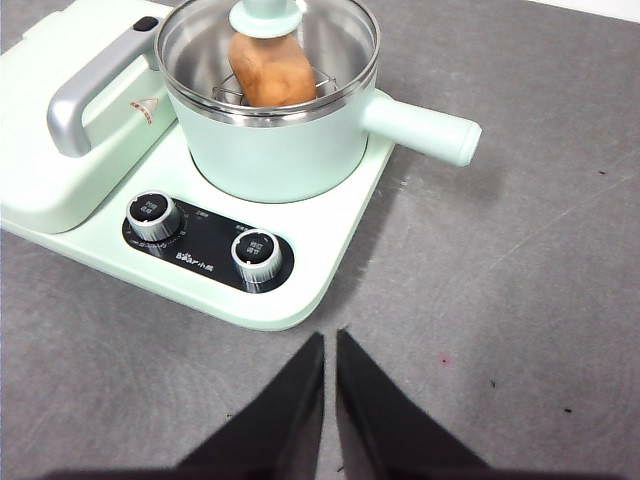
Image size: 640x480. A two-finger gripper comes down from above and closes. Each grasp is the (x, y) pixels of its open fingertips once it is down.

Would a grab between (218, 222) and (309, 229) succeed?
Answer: No

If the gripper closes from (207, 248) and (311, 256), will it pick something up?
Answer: Yes

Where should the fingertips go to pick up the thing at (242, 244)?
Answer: [[220, 269], [295, 252]]

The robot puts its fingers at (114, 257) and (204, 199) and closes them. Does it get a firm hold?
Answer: No

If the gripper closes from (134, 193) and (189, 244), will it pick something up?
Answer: Yes

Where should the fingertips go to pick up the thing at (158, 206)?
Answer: [[125, 191], [194, 250]]

